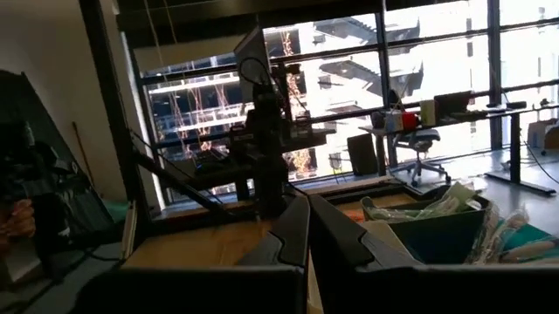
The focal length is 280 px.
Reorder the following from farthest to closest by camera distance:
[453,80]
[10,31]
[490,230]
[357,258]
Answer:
[453,80]
[10,31]
[490,230]
[357,258]

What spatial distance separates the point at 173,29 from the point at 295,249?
4062mm

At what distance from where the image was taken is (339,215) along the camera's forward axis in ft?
0.277

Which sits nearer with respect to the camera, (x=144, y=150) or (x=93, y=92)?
(x=144, y=150)

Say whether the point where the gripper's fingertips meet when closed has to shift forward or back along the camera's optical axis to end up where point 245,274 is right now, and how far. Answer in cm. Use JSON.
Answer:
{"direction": "back", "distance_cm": 7.5}

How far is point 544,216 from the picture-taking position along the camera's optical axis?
2.185 meters

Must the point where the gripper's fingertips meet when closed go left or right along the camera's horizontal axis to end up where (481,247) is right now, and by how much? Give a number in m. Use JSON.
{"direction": "right", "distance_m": 0.262}

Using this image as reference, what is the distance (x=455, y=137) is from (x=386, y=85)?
1.179 meters

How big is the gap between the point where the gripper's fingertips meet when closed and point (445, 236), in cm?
42.0

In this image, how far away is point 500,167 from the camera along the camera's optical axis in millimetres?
3336

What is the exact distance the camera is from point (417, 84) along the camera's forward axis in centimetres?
371.1

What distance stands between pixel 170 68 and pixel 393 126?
2781mm

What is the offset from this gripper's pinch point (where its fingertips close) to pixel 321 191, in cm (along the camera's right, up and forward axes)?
(10.4, -9.0, 77.3)

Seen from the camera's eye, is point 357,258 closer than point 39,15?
Yes

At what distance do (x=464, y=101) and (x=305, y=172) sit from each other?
6.459 ft

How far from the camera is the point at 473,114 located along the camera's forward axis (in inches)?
97.82

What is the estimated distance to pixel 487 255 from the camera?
1.196 ft

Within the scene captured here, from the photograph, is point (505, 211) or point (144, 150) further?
point (505, 211)

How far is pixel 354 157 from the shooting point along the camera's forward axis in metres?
3.620

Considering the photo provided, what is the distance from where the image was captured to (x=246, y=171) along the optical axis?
1170mm

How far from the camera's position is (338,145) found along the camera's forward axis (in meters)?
3.781

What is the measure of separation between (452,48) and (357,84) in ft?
4.429

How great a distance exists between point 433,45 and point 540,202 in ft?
7.420

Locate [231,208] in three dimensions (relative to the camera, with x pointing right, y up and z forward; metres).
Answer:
(-0.152, -0.150, 0.809)

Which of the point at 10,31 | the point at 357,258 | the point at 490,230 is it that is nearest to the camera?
the point at 357,258

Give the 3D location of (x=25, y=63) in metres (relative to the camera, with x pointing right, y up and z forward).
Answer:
(-2.883, 1.038, 3.106)

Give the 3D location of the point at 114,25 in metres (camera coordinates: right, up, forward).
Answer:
(-2.078, 1.599, 3.410)
